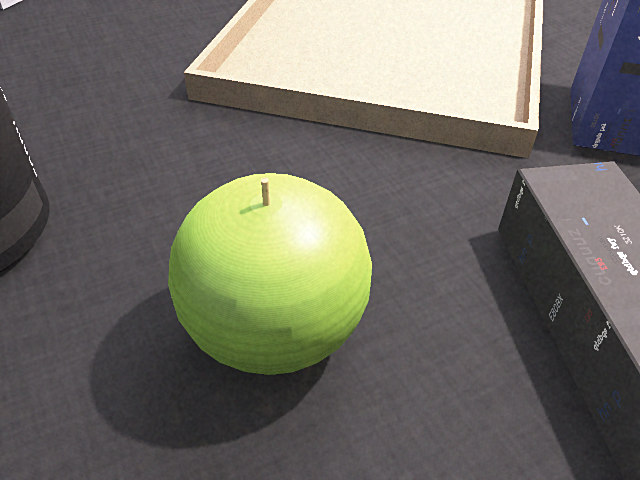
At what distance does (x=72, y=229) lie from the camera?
0.282 m

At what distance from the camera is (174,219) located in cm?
28.8

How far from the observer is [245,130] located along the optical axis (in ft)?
1.122

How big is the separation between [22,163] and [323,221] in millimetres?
147

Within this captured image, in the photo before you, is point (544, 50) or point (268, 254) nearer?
point (268, 254)

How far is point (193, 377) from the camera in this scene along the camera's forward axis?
0.739 ft

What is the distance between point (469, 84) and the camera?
1.233 ft

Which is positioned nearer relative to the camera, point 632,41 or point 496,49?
point 632,41

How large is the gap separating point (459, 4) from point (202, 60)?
22.3cm

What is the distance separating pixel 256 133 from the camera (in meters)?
0.340

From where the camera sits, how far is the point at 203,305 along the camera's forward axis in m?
0.187

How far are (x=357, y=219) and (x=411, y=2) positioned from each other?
25.6cm

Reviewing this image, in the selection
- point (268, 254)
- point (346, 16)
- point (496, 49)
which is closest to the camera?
point (268, 254)

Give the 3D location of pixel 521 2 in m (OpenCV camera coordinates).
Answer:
(0.162, -0.191, 0.466)

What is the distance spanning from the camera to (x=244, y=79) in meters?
0.347

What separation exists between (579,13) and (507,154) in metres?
0.211

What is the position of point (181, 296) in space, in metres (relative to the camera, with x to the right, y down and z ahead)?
(-0.047, 0.019, 0.194)

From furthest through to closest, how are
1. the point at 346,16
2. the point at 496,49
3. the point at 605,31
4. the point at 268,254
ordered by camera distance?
the point at 346,16 > the point at 496,49 > the point at 605,31 > the point at 268,254

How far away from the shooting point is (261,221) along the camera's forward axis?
0.616 ft

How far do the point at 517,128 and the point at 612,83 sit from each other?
0.052 m

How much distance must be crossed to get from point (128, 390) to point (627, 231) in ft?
0.672

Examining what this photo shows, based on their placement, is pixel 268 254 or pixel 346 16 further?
pixel 346 16

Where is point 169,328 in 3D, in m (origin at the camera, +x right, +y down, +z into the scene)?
(-0.063, 0.037, 0.241)
